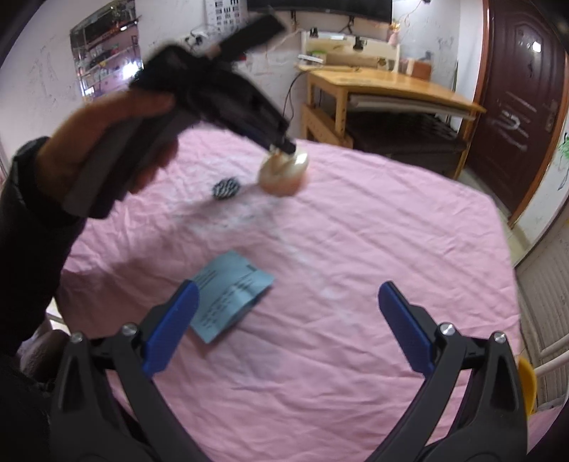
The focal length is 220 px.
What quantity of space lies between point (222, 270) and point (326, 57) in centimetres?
146.8

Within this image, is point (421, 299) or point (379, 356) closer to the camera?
point (379, 356)

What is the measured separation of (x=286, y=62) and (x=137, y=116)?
1.385m

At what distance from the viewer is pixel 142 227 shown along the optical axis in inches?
8.68

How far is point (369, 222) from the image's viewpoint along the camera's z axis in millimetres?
214

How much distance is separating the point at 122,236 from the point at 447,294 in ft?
1.166

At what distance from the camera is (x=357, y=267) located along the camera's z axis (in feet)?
0.590

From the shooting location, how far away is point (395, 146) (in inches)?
35.47

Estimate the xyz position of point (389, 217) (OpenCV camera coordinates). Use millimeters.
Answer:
(109, -8, 217)

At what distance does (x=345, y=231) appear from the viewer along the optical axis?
0.207 metres

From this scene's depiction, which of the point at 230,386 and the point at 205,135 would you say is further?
the point at 205,135

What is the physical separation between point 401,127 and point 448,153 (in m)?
0.360

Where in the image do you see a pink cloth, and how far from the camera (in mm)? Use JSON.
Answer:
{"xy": [356, 249], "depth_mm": 193}

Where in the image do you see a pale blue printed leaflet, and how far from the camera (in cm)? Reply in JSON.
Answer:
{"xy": [231, 295], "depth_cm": 15.6}

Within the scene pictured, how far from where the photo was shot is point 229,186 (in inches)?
10.31

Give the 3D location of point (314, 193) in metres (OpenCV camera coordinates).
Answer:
(0.029, -0.035, 0.246)

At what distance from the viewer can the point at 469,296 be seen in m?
0.146

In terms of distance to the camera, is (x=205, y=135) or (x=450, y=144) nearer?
(x=205, y=135)

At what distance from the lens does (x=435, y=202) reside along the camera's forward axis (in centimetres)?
23.0
